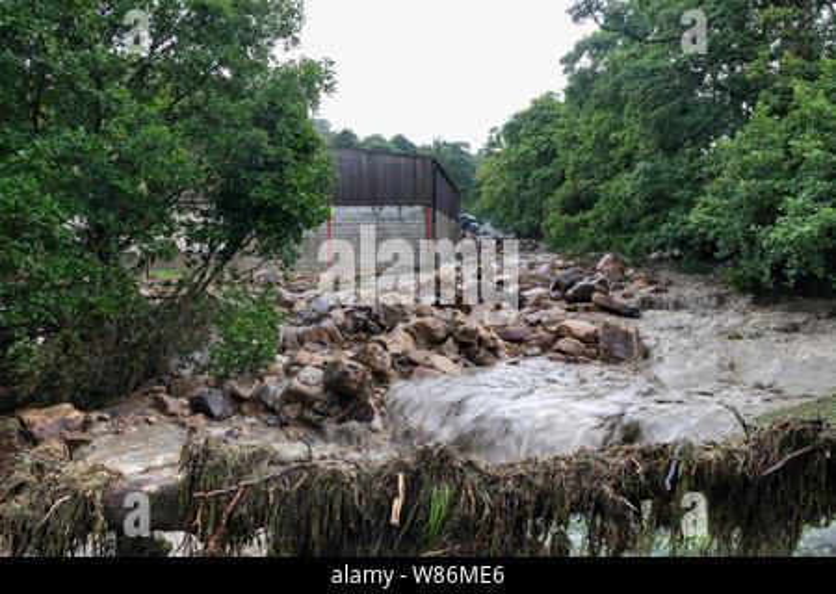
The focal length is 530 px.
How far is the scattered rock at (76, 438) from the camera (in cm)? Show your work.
Opposite edges: (64, 438), (93, 438)
Actual size: about 33.4 cm
Size in pixels = 93 - 64 = 29 px
Depth = focal length * actual size / size in pixels = 530 * 33.4 / 29 = 610.4 cm
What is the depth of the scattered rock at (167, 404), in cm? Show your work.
Opposite edges: (153, 397), (185, 412)
Actual size: about 46.8 cm
Size in pixels = sqrt((185 - 153)^2 + (412 - 397)^2) = 35 px
Depth = focal length * actual size / size in pixels = 530 * 46.8 / 35 = 708.7 cm
